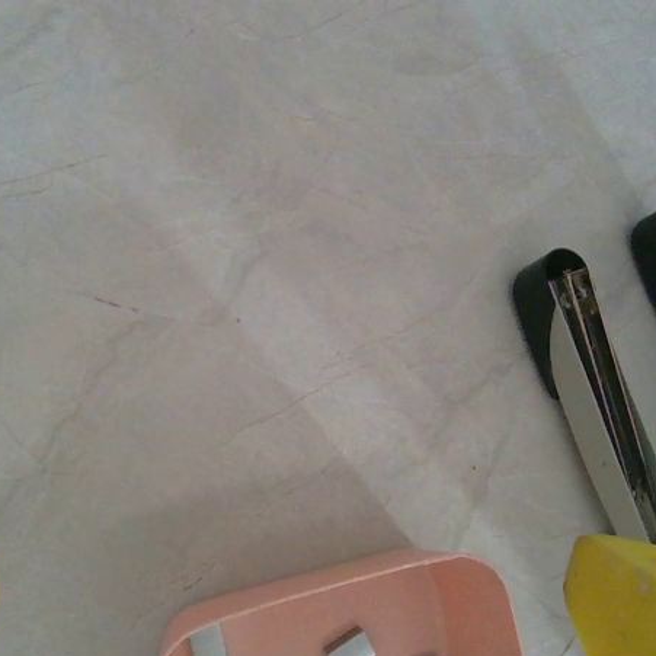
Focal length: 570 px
To be in line with the stapler at (604, 437), the fingertips should slide 143 mm right.
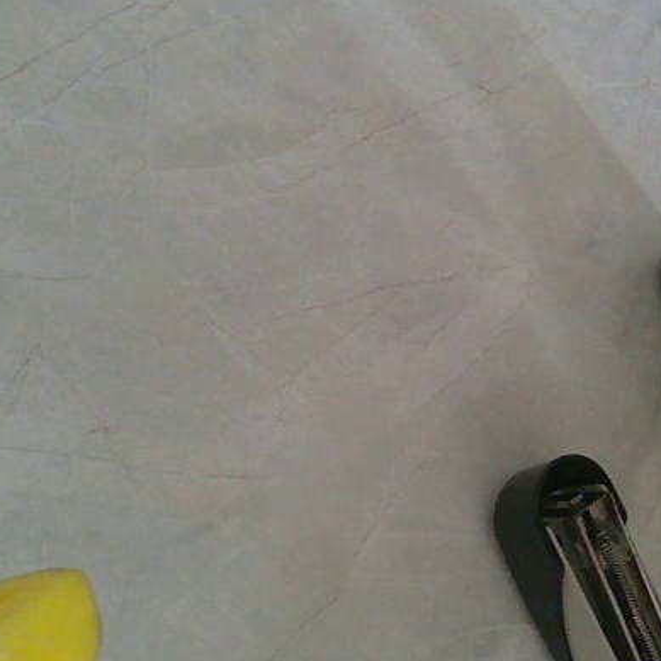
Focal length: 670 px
To be in line with the rail at (622, 607), the fingertips should slide 48 mm right.
